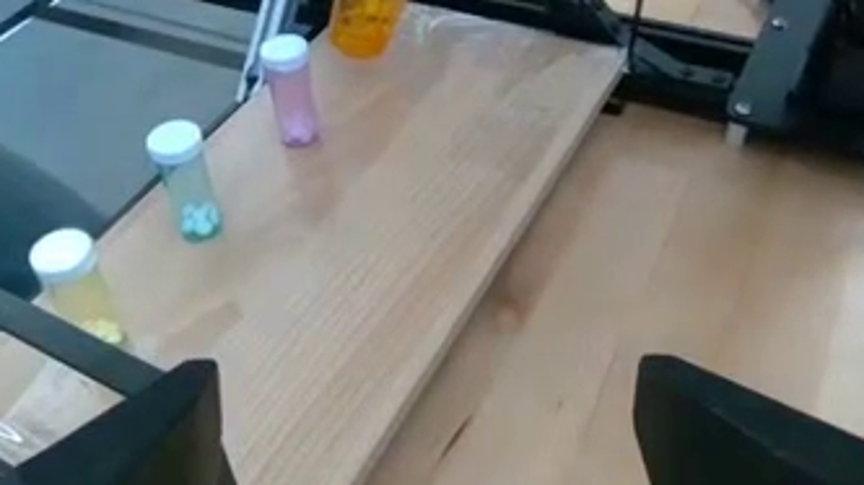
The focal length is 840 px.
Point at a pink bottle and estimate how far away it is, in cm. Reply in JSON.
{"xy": [284, 53], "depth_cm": 45.5}
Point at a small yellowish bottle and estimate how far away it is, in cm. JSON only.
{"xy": [66, 250], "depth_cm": 35.9}
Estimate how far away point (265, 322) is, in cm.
40.3
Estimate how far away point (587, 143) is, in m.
0.545
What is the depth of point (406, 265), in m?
0.422
